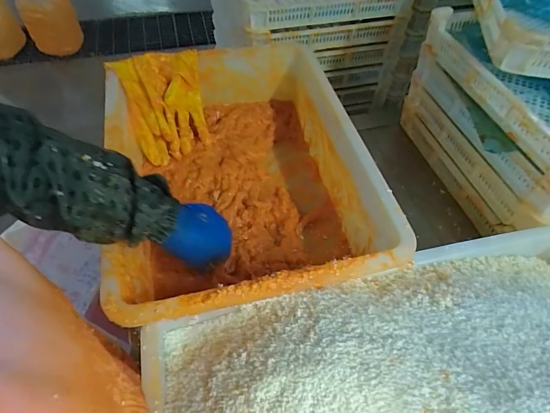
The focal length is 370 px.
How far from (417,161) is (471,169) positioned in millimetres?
139

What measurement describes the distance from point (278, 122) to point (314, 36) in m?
0.262

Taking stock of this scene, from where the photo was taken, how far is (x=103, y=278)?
17.08 inches

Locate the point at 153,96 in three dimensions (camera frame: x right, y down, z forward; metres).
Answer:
(-0.236, -0.212, 0.713)

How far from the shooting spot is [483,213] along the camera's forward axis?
0.687 m

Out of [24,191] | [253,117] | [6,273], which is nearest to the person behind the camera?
[6,273]

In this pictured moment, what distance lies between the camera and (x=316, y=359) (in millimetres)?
368

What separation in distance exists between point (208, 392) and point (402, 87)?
1142 millimetres

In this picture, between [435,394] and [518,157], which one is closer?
[435,394]

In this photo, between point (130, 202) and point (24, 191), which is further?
point (130, 202)

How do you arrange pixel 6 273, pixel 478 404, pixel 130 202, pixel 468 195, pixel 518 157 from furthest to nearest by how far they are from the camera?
pixel 468 195 → pixel 518 157 → pixel 130 202 → pixel 478 404 → pixel 6 273

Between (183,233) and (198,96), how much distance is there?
39.4 centimetres

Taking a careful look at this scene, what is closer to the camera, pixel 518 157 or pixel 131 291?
pixel 131 291

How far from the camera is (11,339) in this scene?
0.684 ft

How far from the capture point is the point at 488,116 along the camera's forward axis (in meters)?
0.637

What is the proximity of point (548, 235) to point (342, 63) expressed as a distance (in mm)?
680

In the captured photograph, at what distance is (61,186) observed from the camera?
386mm

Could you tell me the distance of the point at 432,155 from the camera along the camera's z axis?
2.627ft

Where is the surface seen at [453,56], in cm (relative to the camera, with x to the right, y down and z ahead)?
(34.6, -29.1, 71.9)

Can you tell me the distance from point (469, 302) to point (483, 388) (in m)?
0.112

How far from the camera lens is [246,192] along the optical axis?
0.686 metres

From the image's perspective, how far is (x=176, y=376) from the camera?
414 mm

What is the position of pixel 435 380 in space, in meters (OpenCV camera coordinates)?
(0.148, 0.161, 0.342)
